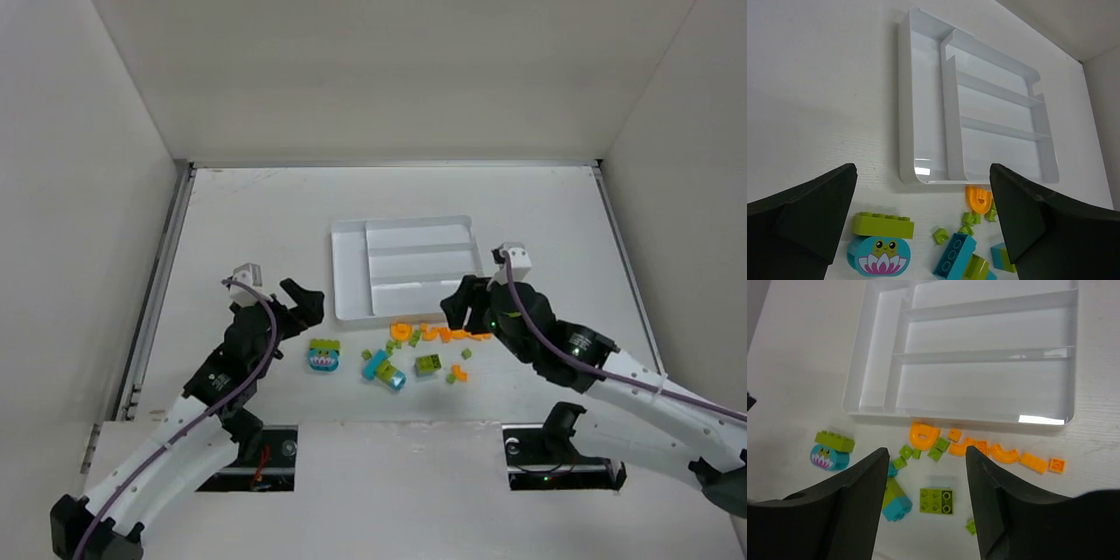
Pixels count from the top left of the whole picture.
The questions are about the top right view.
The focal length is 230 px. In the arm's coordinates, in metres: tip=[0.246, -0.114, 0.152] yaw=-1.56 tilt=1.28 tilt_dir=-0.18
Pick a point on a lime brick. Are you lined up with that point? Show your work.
Lime brick: pixel (882, 224)
Going straight down, the gripper lands at: (860, 192)
Offset right in the image ≈ 0.020 m
Offset up in the image ≈ -0.036 m
Image right, in the arm's axes = (cos(yaw), sin(yaw)) = (cos(-1.56), sin(-1.56)) = (0.011, -1.000)
Image up, in the arm's axes = (-sin(yaw), cos(yaw)) = (1.000, 0.011)
Move = offset right * image right + offset up * image up = 0.020 * (0.011, -1.000) + (-0.036) * (1.000, 0.011) = (-0.036, -0.020) m
Target = tip + move = (0.246, -0.114) + (-0.036, -0.020) = (0.210, -0.134) m
Distance to move = sqrt((-0.036)^2 + (-0.020)^2) = 0.041 m
Lined up (within 0.02 m)? 0.041 >= 0.02, so no
